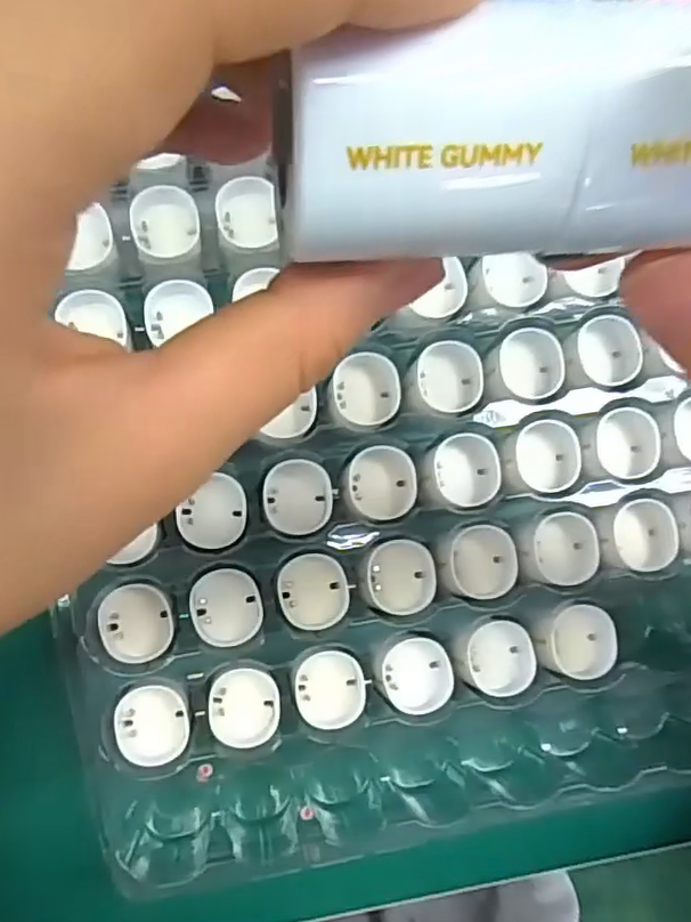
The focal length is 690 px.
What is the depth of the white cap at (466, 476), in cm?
29.7
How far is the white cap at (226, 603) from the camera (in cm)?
28.4
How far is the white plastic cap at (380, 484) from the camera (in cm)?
29.4
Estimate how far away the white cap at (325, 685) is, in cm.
28.8
